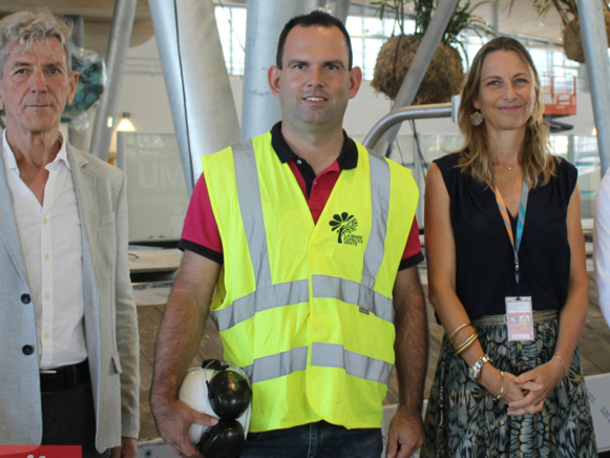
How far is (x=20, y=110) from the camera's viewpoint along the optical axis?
2.07 meters

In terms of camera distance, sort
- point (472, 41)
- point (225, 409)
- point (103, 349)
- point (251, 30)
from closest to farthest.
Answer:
point (225, 409) → point (103, 349) → point (251, 30) → point (472, 41)

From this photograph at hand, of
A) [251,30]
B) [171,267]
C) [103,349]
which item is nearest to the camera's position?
[103,349]

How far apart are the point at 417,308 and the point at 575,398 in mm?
555

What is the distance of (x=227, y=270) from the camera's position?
193cm

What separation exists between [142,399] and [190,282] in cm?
170

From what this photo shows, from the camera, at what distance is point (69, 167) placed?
2.16 meters

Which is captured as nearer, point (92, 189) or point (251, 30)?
point (92, 189)

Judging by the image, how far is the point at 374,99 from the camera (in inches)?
607

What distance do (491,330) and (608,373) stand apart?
2.46 m

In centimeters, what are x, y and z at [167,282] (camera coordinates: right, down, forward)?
(-88, 34, 499)

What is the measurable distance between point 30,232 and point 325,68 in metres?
0.88

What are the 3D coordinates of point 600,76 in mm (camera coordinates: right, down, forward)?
(2502, -1298, 6384)

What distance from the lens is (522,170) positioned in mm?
2311

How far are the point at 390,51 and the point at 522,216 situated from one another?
375 cm

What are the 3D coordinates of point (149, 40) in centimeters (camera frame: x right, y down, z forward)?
(-320, -390, 1624)

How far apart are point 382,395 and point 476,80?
101 centimetres

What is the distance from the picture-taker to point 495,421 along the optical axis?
214 centimetres

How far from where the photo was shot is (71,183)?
7.10ft

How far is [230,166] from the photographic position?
1979 millimetres

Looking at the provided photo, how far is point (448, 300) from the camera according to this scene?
2179mm

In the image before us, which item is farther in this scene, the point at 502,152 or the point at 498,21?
the point at 498,21
